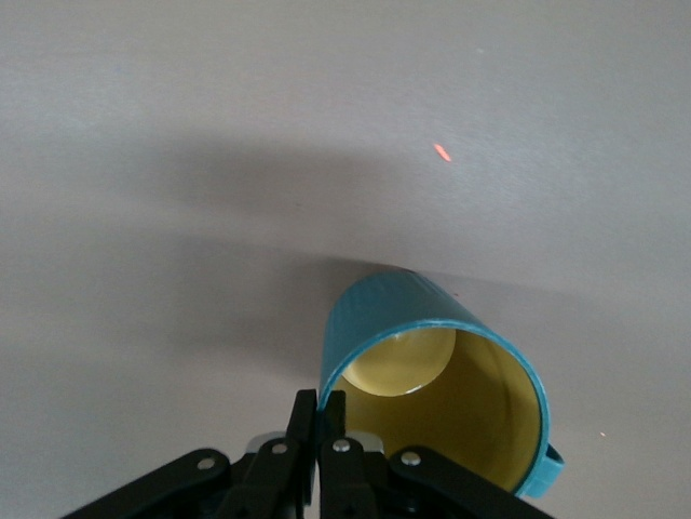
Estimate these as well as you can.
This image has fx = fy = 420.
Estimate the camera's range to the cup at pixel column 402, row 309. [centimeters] 16.0 centimeters.
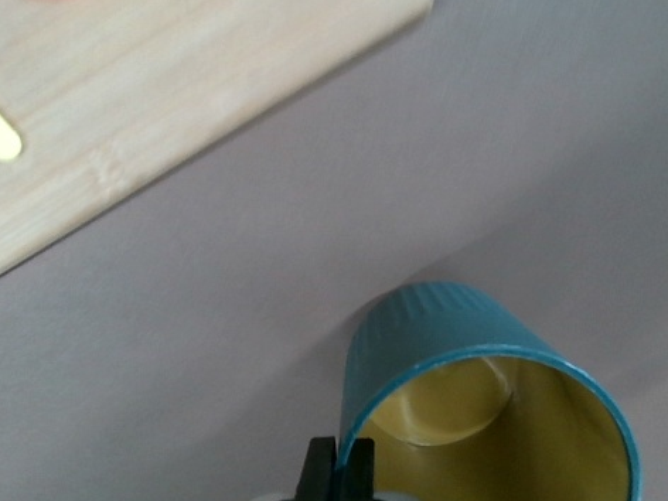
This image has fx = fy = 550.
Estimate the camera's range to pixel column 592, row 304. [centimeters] 24.1 centimeters.
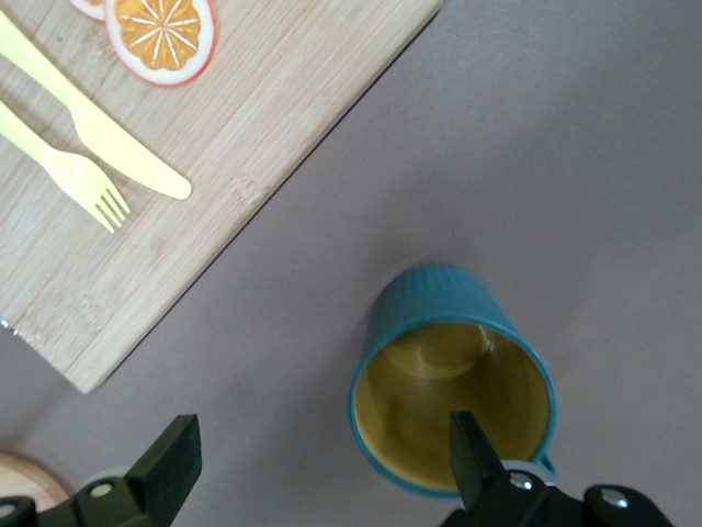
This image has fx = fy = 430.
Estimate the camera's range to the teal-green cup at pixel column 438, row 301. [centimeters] 18.1 centimeters.
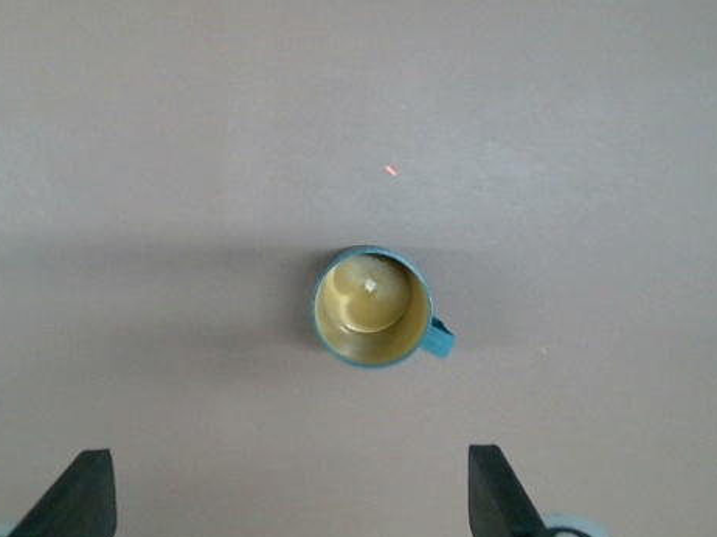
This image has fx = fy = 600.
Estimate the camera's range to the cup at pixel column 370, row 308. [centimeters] 49.0 centimeters.
